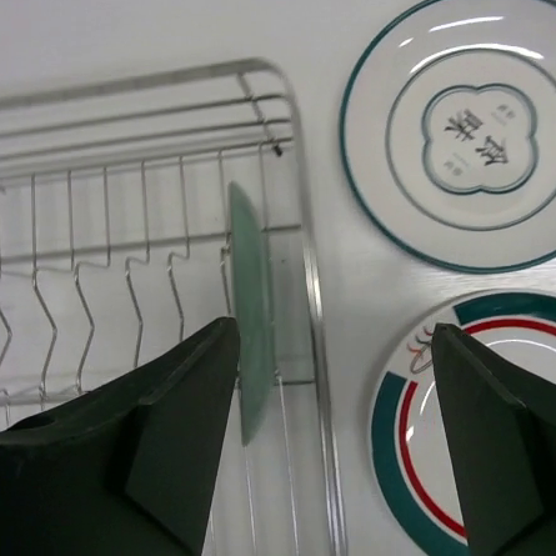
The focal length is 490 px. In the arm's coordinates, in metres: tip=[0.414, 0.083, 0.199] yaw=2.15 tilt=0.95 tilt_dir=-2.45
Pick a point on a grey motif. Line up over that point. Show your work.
Grey motif: pixel (487, 125)
Where the gripper would land: (376, 317)
Offset right in the picture ≈ 0.083 m
Offset up in the picture ≈ 0.138 m
Picture right, in the arm's axes = (cos(yaw), sin(yaw)) = (cos(2.15), sin(2.15)) = (-0.547, 0.837)
Picture up, in the arm's axes = (-sin(yaw), cos(yaw)) = (-0.837, -0.547)
Move = offset right × picture right + offset up × picture up = 0.083 × (-0.547, 0.837) + 0.138 × (-0.837, -0.547) = (-0.161, -0.006) m
New position = tip + move = (0.414, 0.083) + (-0.161, -0.006) = (0.253, 0.077) m
Length of the move = √((-0.161)² + (-0.006)²) = 0.161 m
Lined up to begin with (within 0.02 m)? 0.161 ≥ 0.02, so no
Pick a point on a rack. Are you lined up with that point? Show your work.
Rack: pixel (119, 206)
Where the gripper would land: (376, 317)
Offset right in the picture ≈ -0.199 m
Offset up in the picture ≈ 0.086 m
Picture right, in the arm's axes = (cos(yaw), sin(yaw)) = (cos(2.15), sin(2.15)) = (-0.547, 0.837)
Picture up, in the arm's axes = (-sin(yaw), cos(yaw)) = (-0.837, -0.547)
Move = offset right × picture right + offset up × picture up = -0.199 × (-0.547, 0.837) + 0.086 × (-0.837, -0.547) = (0.037, -0.214) m
New position = tip + move = (0.414, 0.083) + (0.037, -0.214) = (0.451, -0.131) m
Length of the move = √(0.037² + (-0.214)²) = 0.217 m
Lined up (within 0.02 m)? 0.217 ≥ 0.02, so no
